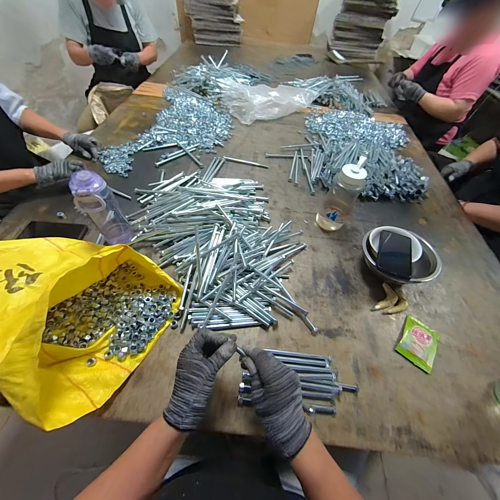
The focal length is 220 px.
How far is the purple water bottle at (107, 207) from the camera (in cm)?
56.1
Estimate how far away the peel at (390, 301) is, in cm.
58.4
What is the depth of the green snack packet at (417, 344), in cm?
52.9
